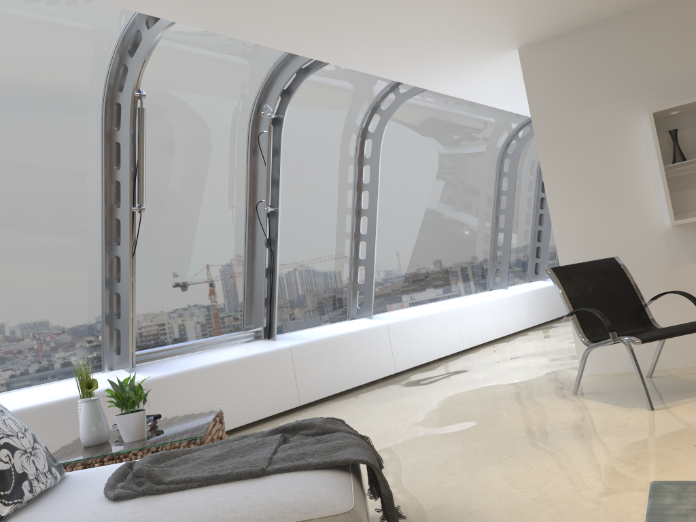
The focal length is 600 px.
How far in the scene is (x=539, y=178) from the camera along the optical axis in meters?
10.8

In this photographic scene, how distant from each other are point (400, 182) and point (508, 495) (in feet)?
17.9

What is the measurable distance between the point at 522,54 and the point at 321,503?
4682mm

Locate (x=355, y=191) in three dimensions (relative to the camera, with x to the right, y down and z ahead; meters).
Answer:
(0.08, -0.82, 7.06)

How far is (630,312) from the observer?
14.6 feet

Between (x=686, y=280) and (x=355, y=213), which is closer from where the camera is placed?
(x=686, y=280)

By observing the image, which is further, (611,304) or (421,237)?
(421,237)

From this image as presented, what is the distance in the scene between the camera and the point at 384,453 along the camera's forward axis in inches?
147

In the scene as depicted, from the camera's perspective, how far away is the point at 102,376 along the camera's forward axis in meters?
4.64

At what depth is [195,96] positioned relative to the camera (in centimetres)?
523

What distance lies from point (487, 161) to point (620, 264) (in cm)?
494

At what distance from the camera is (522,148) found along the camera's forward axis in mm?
9397

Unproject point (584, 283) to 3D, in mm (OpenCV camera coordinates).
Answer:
(1778, 166, 4536)

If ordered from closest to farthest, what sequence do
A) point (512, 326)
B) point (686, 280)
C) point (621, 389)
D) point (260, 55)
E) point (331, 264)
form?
point (621, 389)
point (686, 280)
point (260, 55)
point (331, 264)
point (512, 326)

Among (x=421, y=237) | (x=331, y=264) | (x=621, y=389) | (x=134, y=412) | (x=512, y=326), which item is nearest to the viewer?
(x=134, y=412)

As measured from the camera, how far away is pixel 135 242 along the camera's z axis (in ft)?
15.7

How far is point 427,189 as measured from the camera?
8.22 metres

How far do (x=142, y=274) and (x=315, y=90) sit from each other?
2518 mm

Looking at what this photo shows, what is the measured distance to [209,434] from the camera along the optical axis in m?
3.29

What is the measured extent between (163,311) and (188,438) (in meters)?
2.46

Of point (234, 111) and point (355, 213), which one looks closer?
point (234, 111)

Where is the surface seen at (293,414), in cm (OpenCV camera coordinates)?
(-52, 145, 569)

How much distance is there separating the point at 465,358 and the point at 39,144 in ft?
17.5
